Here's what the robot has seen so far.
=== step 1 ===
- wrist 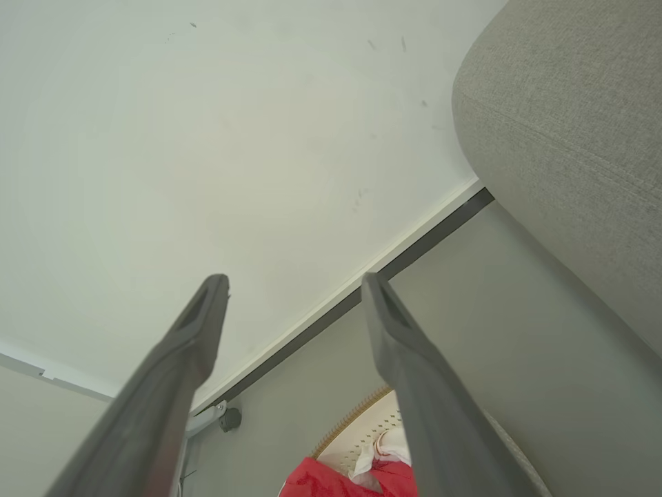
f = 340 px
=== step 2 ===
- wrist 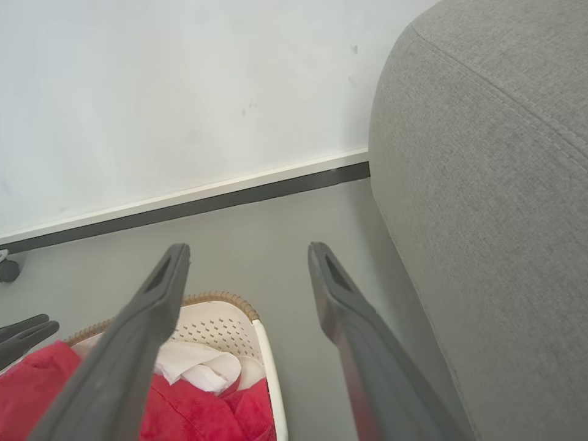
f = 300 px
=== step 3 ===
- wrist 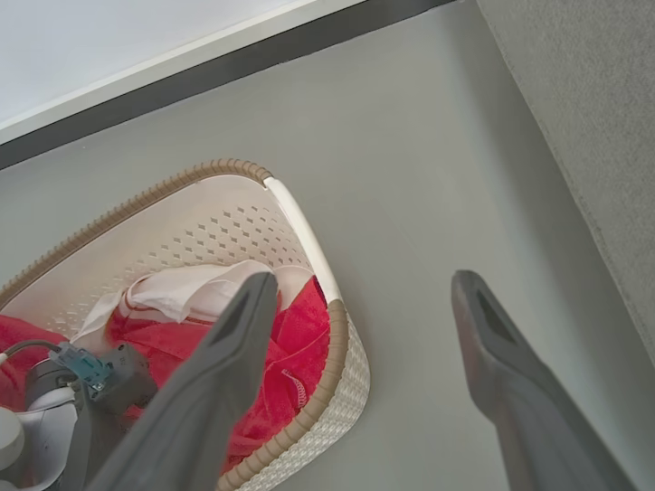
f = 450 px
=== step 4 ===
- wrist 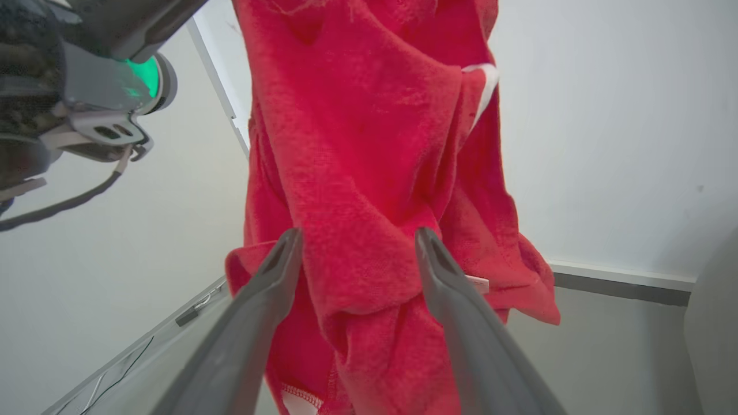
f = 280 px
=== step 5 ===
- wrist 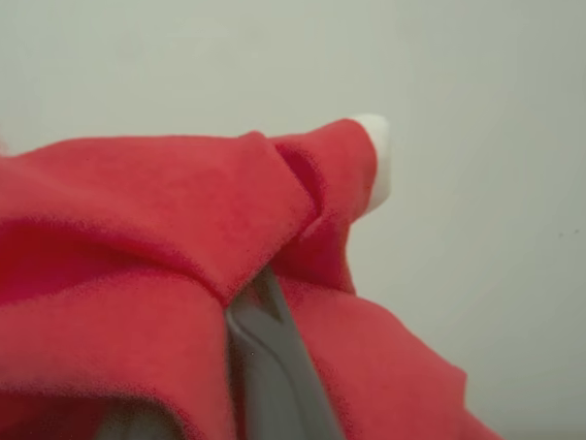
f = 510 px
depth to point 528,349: 0.677 meters
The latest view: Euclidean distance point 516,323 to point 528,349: 0.040 meters
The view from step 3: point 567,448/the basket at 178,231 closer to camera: point 567,448
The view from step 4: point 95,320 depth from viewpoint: 0.653 meters
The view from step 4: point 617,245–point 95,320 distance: 1.142 meters
